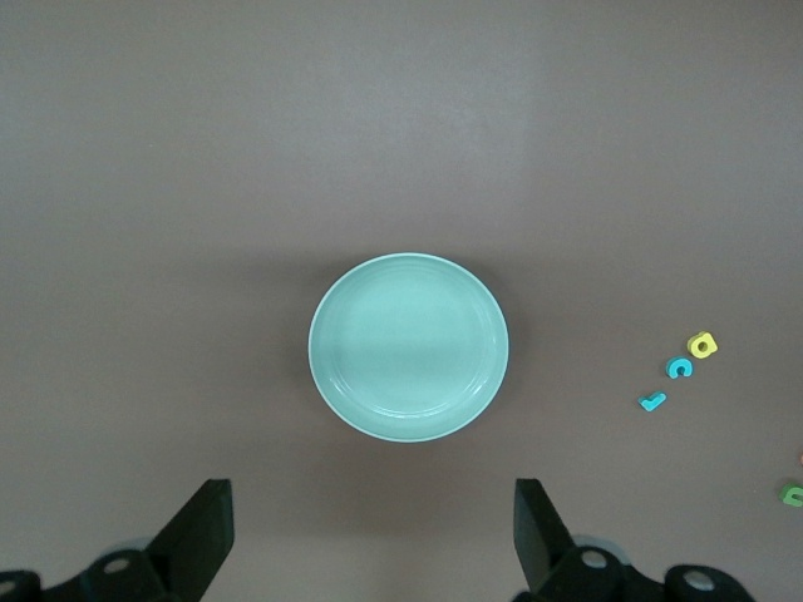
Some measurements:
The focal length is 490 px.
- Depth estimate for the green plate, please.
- 0.501 metres
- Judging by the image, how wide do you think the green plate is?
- 0.196 metres
